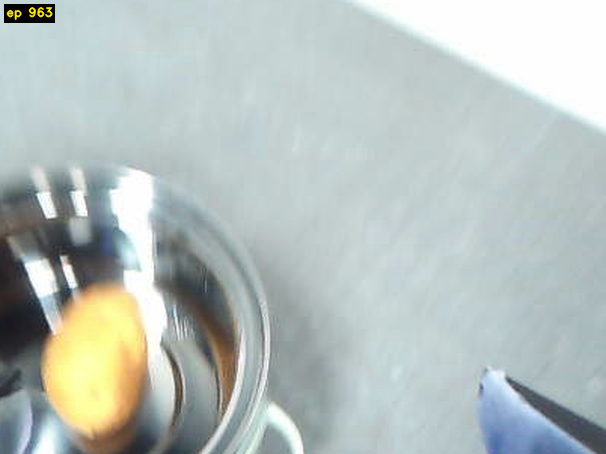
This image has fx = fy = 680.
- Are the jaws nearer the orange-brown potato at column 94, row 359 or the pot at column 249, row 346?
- The pot.
